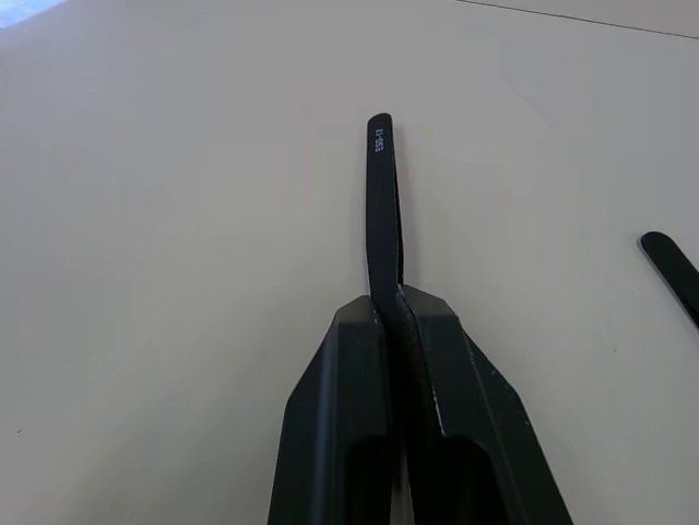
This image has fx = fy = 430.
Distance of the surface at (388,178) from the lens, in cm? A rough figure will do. 12 centimeters
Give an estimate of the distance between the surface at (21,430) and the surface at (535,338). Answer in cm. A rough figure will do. 12 centimeters
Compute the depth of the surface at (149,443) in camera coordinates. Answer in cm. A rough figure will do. 9 centimeters
